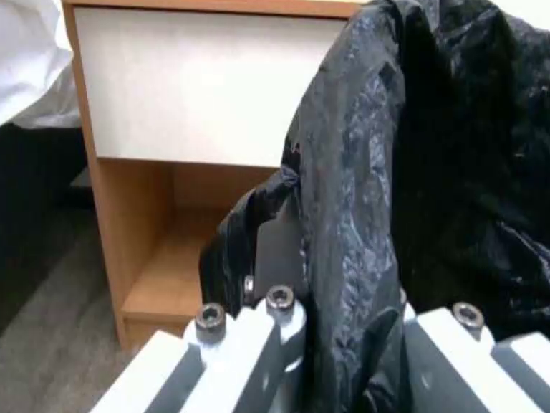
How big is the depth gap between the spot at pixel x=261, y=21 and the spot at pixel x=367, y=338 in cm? About 32.8 centimeters.
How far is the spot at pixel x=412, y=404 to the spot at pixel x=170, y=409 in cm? My estimate is 6.0 centimeters.
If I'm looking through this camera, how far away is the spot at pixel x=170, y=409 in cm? Depth: 7.6 centimeters.
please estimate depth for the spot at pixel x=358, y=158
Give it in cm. Depth: 10.0 centimeters.
